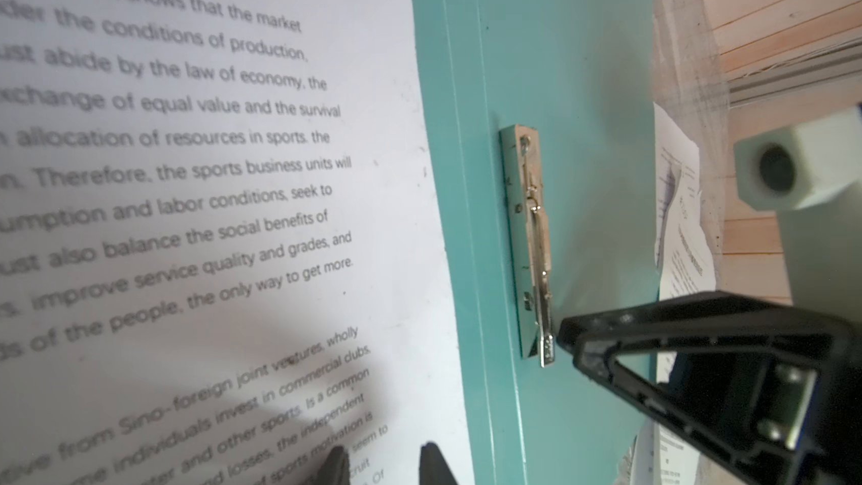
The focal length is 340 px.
Taking its longest dimension, the metal clip located at (519, 138) measures about 4 inches.
Between the metal clip located at (519, 138) and the page located at (180, 301), the one that comes first in depth is the page.
